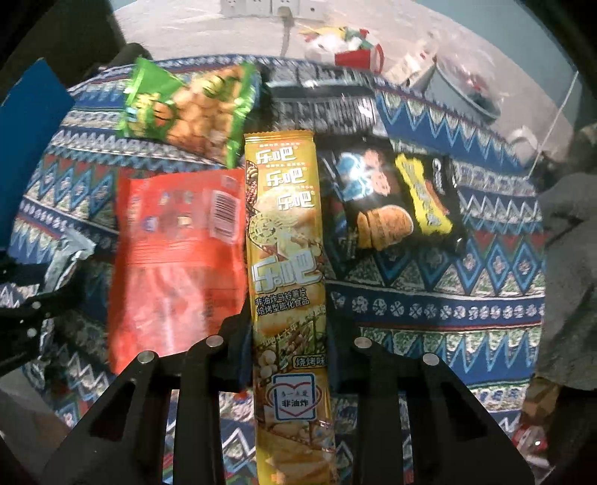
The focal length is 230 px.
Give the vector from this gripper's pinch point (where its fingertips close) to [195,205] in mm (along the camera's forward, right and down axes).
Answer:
(3, -58, -58)

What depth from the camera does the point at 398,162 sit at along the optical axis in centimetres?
14.3

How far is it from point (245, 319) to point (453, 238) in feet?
0.545

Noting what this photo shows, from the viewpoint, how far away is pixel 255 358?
0.294 feet

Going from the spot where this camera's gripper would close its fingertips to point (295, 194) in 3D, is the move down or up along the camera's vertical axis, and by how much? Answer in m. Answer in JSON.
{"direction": "up", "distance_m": 0.059}

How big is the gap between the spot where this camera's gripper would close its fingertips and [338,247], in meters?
0.052

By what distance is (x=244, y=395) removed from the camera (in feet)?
0.391

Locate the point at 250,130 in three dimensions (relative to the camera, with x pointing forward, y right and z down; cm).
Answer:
(15.3, -2.8, -8.1)

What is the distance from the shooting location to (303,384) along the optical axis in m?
0.085

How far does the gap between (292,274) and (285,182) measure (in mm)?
46

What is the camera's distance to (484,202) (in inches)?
6.09

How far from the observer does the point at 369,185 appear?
136 mm

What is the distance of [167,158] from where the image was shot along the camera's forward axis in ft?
0.550

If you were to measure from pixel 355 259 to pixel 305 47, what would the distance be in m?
0.583

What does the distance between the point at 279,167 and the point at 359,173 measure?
5.6 cm

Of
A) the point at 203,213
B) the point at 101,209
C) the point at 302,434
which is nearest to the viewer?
the point at 302,434

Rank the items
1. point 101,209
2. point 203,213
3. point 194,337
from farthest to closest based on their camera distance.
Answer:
point 101,209
point 203,213
point 194,337

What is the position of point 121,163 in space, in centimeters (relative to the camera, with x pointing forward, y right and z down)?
(16.3, -15.6, -7.2)

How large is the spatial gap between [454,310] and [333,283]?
0.328ft

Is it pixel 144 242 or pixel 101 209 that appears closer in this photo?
pixel 144 242

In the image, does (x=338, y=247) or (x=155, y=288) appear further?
(x=338, y=247)

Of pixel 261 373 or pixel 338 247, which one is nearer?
pixel 261 373

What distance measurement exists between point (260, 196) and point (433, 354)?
104mm

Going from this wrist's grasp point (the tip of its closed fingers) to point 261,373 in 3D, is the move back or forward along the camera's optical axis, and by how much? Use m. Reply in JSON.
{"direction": "back", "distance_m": 0.042}

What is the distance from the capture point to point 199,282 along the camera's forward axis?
0.118 metres

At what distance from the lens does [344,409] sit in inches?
4.66

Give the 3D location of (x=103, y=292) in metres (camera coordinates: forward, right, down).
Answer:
(0.134, -0.145, 0.040)
